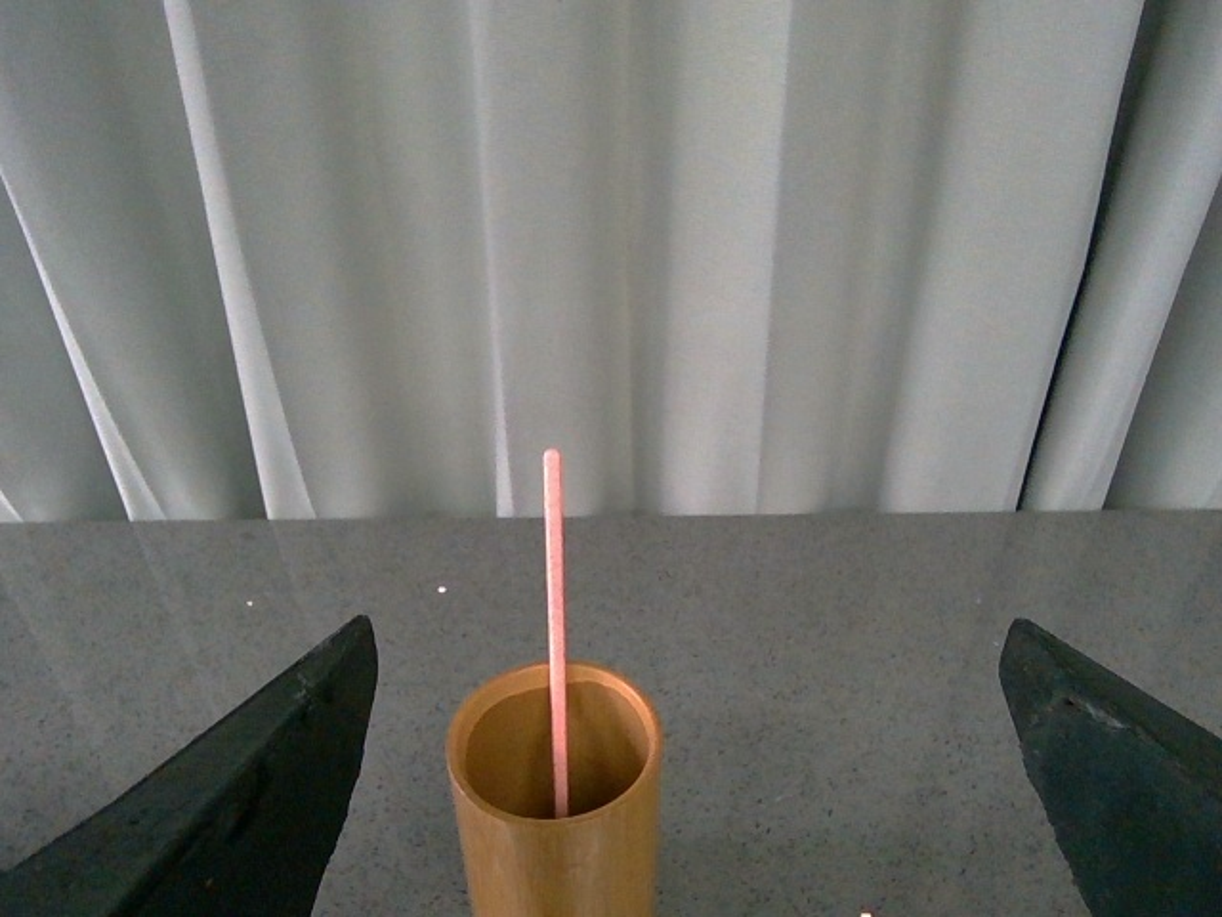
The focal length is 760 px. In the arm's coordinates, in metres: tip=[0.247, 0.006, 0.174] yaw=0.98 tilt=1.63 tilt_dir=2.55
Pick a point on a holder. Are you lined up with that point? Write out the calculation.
Holder: at (554, 793)
Where the gripper would land, going straight down: below the image
Gap right in the image ≈ -0.040 m
Gap up in the image ≈ 0.155 m
Image right, in the arm's axes = (cos(yaw), sin(yaw)) = (cos(0.98), sin(0.98)) = (0.557, 0.830)
Image up, in the arm's axes = (-sin(yaw), cos(yaw)) = (-0.830, 0.557)
Move = gap right · image right + gap up · image up = -0.040 · (0.557, 0.830) + 0.155 · (-0.830, 0.557) = (-0.151, 0.053) m
Goal = tip + move = (0.247, 0.006) + (-0.151, 0.053) = (0.096, 0.059) m
Length of the move = √((-0.151)² + 0.053²) = 0.160 m
Lined up (within 0.02 m)? 0.160 ≥ 0.02, so no
